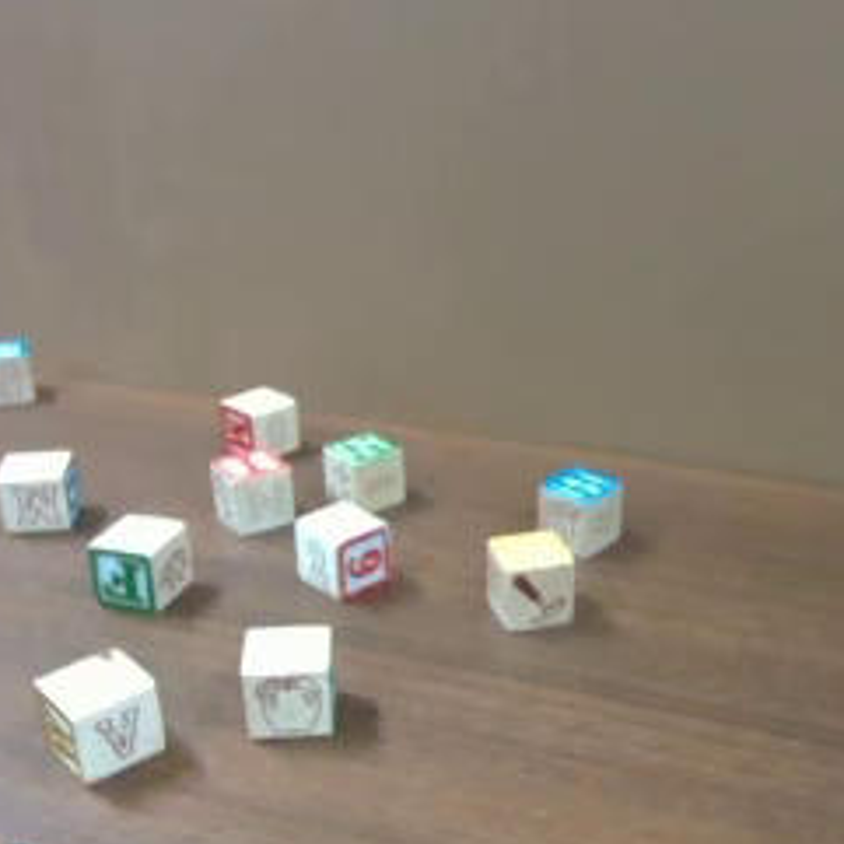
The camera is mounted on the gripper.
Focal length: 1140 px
<question>gripper aperture needed for the cream cube @ 99,691?</question>
<answer>39 mm</answer>
